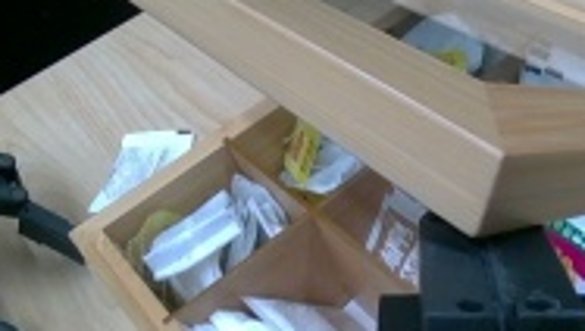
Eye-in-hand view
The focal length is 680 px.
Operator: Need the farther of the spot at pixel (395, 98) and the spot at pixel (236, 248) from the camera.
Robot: The spot at pixel (236, 248).
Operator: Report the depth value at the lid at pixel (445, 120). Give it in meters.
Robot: 0.088 meters.
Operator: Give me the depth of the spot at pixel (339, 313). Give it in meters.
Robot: 0.303 meters.
